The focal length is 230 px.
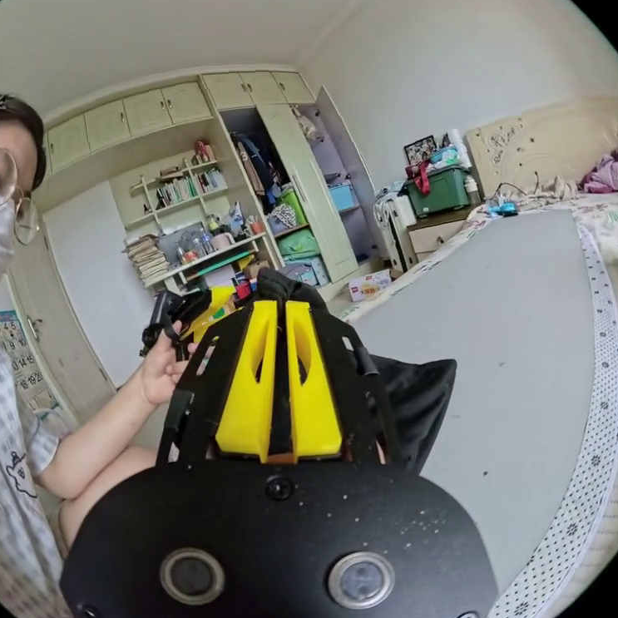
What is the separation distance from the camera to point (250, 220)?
2.291m

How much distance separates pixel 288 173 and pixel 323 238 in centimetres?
84.4

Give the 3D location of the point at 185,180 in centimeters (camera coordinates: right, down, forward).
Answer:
(-141.3, -152.2, 223.2)

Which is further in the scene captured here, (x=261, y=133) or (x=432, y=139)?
(x=261, y=133)

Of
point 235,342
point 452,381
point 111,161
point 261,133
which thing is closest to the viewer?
point 235,342

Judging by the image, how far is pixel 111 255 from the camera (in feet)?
6.492

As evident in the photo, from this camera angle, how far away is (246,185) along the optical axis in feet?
7.137

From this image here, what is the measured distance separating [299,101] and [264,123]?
72.7 centimetres

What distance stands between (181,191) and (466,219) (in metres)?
2.832

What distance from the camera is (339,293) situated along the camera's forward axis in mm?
2700

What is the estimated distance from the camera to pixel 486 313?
1.107 feet

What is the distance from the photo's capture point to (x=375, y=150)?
229.4 centimetres

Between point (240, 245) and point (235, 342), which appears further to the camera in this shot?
point (240, 245)

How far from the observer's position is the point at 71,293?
1733 millimetres

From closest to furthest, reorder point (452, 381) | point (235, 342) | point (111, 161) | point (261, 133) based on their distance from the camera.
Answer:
point (235, 342)
point (452, 381)
point (111, 161)
point (261, 133)

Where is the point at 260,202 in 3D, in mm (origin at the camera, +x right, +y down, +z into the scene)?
(-514, -1185, 2378)

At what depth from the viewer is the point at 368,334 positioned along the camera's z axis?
44.5 cm

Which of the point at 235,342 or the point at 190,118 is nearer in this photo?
the point at 235,342

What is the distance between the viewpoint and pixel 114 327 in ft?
6.711

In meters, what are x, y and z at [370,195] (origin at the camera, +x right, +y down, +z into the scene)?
(0.789, -1.387, 2.634)

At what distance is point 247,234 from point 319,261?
879mm

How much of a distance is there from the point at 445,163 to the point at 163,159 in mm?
3087

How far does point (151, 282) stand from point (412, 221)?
2478mm
